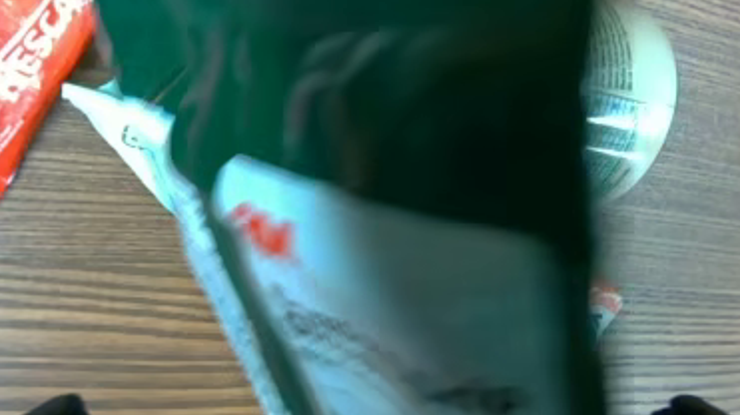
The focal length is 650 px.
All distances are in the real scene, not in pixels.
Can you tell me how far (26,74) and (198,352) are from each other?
0.112 m

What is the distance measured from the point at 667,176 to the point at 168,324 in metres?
0.211

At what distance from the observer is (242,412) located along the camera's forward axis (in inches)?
9.93

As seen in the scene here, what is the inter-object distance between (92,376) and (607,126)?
7.40 inches

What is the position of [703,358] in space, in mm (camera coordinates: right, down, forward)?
(170, 77, 326)

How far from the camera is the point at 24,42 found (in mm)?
174

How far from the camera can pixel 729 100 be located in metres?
0.271

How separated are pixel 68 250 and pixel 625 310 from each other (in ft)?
0.767

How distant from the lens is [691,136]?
27.2 centimetres

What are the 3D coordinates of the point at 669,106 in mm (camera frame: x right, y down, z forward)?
(84, -28, 180)

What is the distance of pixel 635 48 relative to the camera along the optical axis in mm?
175

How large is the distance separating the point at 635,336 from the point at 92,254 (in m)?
0.239

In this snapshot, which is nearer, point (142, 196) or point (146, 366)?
point (142, 196)

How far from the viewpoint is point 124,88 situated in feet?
0.582

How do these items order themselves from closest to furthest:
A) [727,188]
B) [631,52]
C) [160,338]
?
[631,52] → [160,338] → [727,188]

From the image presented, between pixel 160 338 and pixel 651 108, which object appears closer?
pixel 651 108

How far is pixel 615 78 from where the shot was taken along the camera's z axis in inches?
6.76

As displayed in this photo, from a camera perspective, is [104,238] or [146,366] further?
[146,366]

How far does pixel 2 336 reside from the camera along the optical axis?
213mm

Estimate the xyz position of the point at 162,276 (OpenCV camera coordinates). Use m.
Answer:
(-0.071, 0.023, 0.222)

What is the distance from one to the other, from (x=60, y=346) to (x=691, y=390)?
11.70 inches

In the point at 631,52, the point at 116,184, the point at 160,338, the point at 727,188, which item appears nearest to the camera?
the point at 631,52

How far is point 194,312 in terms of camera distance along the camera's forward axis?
0.757ft
